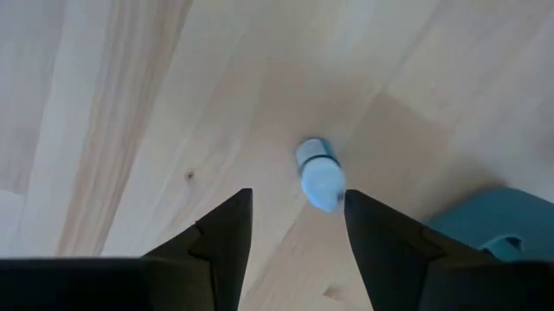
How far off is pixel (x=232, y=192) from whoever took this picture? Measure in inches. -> 6.2
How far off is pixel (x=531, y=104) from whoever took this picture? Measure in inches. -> 5.5
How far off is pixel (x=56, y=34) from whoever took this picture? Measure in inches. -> 4.9
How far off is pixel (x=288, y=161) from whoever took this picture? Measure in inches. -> 5.9
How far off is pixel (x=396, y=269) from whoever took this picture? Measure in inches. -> 2.8
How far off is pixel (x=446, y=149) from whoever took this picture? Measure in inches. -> 5.9
